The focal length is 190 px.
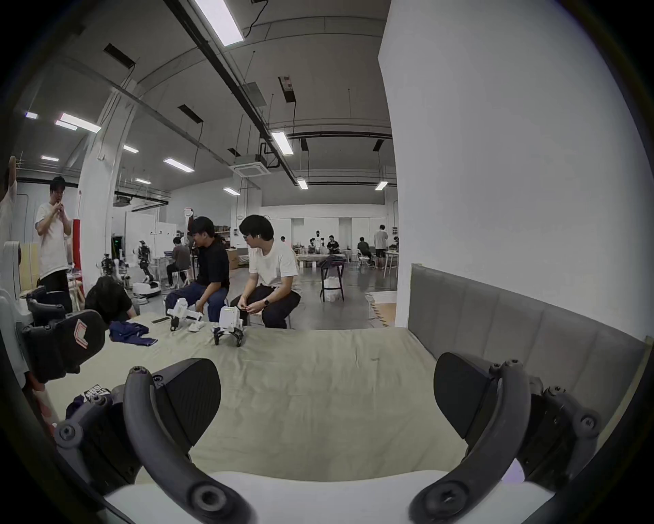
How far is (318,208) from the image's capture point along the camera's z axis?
8.486 meters

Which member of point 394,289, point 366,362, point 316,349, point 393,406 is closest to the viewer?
point 393,406

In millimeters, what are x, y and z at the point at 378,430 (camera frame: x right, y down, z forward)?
(143, 461, 389)

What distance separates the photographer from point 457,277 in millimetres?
612

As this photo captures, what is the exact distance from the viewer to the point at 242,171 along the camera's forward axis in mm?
5221

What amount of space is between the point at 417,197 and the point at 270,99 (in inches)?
229.38

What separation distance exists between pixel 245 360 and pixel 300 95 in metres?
6.282

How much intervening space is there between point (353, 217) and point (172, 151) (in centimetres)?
852.2

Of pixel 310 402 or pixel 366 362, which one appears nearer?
pixel 310 402

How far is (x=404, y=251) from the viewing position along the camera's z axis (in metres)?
1.362

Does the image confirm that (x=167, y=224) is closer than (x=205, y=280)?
No

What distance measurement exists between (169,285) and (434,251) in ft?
17.534

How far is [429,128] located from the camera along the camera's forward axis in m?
0.781

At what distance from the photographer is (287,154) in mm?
4602

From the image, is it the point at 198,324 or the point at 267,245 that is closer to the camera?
the point at 198,324

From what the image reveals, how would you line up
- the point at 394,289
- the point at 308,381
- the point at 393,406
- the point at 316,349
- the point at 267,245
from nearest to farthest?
the point at 393,406 → the point at 308,381 → the point at 316,349 → the point at 267,245 → the point at 394,289

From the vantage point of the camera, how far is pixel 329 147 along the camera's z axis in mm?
7557

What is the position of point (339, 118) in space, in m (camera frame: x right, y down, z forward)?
(0.401, -4.555, 5.040)

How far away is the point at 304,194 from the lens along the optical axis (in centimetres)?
851.3

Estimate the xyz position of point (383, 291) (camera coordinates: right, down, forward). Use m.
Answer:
(1.166, 0.595, 3.906)

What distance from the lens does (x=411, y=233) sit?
1.225 metres

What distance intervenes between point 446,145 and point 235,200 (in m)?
9.446

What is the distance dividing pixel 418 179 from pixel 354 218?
24.857ft
